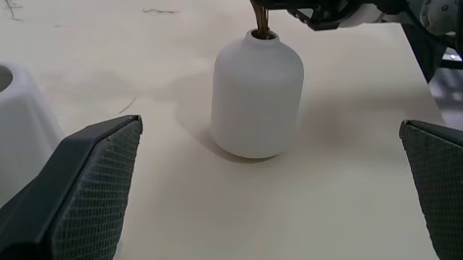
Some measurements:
In the real world, how wide is the short rounded white vase at x=258, y=73? 0.066 meters.
What is the true length of the short rounded white vase at x=258, y=73, not its size in pixels? 0.094 meters.
Checking: how far is the short rounded white vase at x=258, y=73 from my camera right now? 0.275 meters.
